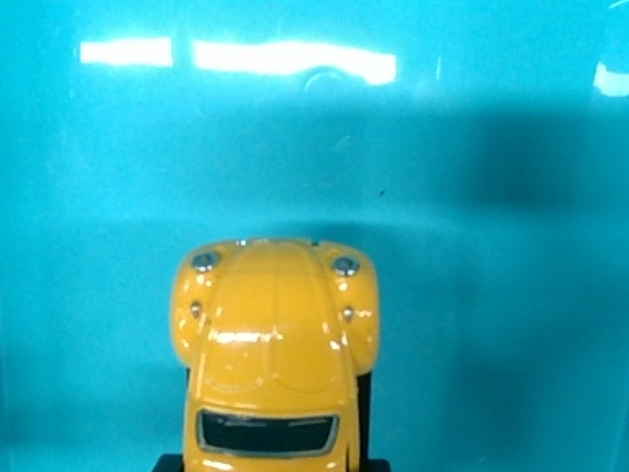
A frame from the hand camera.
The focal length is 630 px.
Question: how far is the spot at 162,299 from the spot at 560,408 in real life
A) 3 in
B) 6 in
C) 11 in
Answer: B)

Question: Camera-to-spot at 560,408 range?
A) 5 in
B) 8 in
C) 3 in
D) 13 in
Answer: B)

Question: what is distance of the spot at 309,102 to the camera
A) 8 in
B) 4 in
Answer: A)

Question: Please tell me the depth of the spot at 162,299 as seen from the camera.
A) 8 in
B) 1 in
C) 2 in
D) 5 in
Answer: A)

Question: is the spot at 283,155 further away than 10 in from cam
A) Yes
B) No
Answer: B)

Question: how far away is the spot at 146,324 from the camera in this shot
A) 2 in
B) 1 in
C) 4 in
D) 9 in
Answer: D)

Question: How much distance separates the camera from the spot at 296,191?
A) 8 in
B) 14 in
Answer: A)

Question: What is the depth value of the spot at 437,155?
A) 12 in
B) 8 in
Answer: B)

